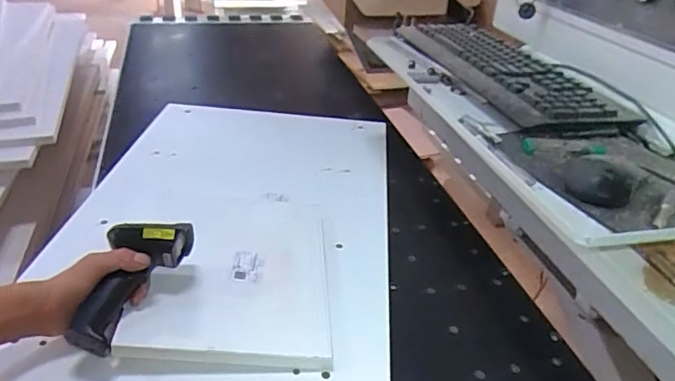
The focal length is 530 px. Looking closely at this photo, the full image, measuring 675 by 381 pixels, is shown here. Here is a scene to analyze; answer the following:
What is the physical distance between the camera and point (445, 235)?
85.0 cm

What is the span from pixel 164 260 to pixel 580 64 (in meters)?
0.636

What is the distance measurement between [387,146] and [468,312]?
45.0cm

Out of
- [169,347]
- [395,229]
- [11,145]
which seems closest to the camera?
[169,347]

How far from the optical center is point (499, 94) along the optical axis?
27.52 inches

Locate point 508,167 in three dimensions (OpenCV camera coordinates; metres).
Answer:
(0.171, -0.023, 0.543)

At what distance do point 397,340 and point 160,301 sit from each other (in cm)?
28.7

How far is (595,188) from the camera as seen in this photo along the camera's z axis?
1.699 ft

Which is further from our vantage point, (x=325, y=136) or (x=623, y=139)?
(x=325, y=136)

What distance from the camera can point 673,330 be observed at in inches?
20.78

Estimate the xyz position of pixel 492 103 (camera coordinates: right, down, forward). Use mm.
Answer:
(200, -113, 701)

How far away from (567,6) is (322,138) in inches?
21.08

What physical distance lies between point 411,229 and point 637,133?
34.1 cm

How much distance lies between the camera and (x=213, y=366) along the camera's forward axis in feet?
1.874

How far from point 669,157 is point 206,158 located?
2.389 ft

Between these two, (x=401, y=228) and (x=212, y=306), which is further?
(x=401, y=228)

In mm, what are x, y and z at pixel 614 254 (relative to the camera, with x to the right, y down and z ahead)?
(309, 71, 606)

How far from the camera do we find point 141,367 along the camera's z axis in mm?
569

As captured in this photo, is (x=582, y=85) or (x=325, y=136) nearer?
(x=582, y=85)

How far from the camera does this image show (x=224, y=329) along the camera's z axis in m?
0.593

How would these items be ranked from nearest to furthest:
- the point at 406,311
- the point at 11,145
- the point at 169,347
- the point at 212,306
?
the point at 169,347 → the point at 212,306 → the point at 406,311 → the point at 11,145

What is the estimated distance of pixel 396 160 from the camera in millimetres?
1040

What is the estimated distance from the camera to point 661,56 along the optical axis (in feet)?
2.156
